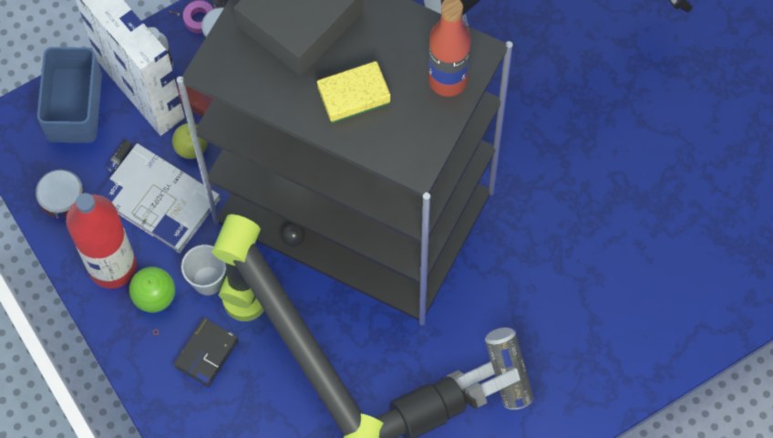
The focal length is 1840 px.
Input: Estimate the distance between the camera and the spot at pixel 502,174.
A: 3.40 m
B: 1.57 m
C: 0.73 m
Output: A
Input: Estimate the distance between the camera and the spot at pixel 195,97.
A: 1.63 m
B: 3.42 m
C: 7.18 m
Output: B
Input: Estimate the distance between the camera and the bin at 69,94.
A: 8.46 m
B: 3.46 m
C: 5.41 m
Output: B
